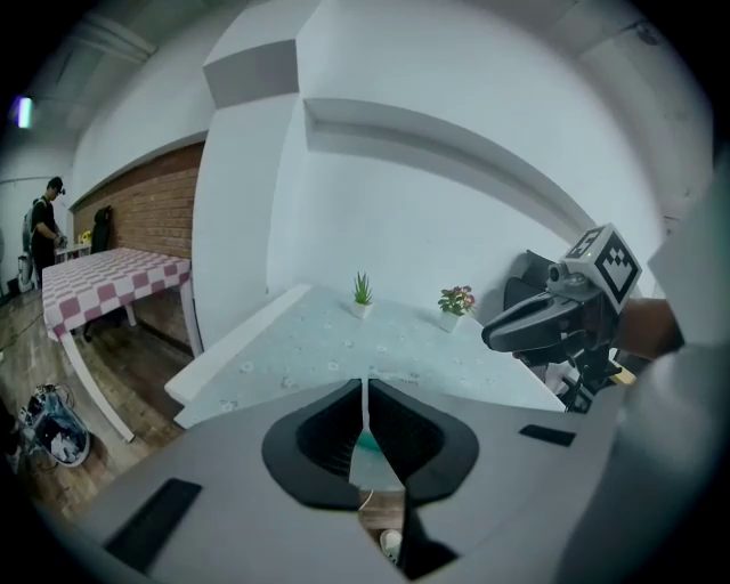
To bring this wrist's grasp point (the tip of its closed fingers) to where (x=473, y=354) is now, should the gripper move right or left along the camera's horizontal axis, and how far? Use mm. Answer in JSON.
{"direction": "right", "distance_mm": 307}

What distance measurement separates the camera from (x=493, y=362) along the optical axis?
0.402 m

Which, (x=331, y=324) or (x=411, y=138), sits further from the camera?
(x=411, y=138)

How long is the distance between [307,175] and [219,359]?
0.736 meters

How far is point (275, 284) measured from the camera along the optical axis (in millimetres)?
644

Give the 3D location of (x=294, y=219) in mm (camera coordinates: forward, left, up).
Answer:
(675, 298, 313)

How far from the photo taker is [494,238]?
0.690 meters

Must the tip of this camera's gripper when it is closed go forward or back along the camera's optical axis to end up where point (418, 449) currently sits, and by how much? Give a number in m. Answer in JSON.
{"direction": "back", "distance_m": 0.051}

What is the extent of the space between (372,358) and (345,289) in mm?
468

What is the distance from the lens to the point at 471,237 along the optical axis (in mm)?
694

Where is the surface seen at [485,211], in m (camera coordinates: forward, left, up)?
(0.653, -0.554, 0.373)

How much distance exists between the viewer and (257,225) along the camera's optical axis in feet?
1.718

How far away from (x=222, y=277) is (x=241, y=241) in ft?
0.601

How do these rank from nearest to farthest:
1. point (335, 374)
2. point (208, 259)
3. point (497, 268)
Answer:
point (335, 374)
point (208, 259)
point (497, 268)

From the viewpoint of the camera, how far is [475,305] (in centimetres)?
79.0

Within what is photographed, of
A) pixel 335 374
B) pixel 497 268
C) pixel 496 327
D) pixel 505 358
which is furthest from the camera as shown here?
pixel 497 268

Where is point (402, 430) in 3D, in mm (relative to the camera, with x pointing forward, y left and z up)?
(70, -18, -68)

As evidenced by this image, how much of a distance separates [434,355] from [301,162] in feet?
2.737

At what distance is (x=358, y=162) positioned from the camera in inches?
24.16

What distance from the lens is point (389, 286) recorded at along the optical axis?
770mm

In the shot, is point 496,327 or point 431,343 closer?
point 496,327

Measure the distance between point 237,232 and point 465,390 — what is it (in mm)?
826

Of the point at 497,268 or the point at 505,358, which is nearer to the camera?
the point at 505,358

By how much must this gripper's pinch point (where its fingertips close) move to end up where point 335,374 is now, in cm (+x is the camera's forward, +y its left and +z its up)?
(17.3, 5.8, -9.0)

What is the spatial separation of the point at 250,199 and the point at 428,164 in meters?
0.710

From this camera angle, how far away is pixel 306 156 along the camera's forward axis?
1.973ft

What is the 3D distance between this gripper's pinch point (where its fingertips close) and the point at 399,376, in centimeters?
23.4
